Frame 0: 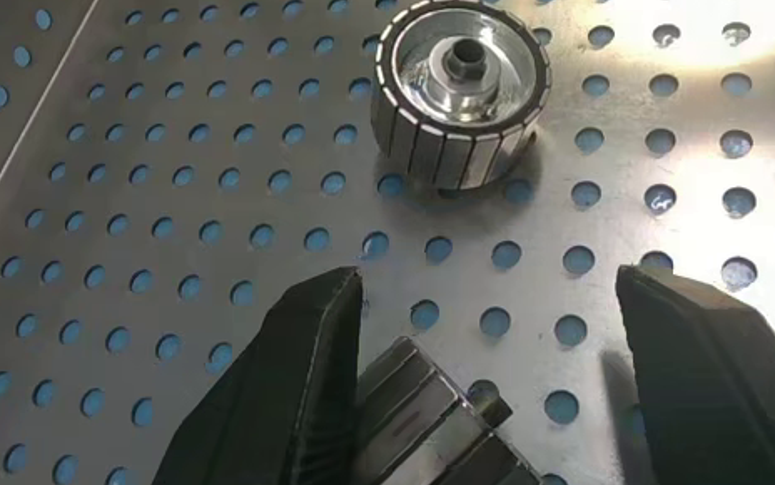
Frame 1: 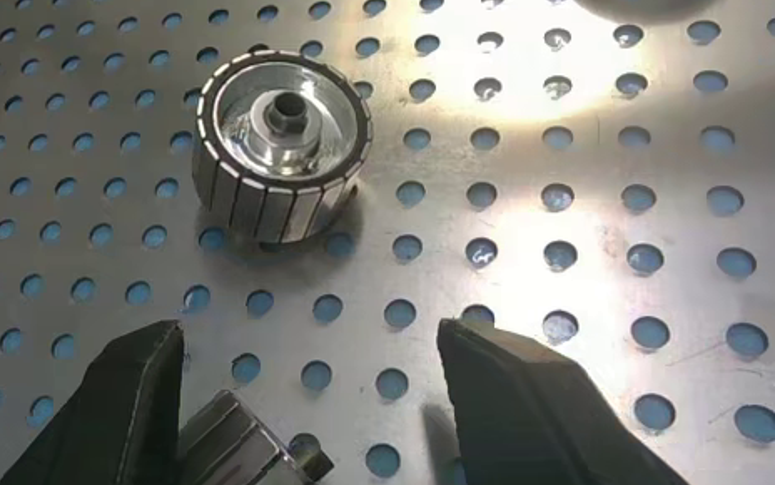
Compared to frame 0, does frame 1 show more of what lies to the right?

Yes.

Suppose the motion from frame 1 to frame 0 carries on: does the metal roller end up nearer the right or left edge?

Right.

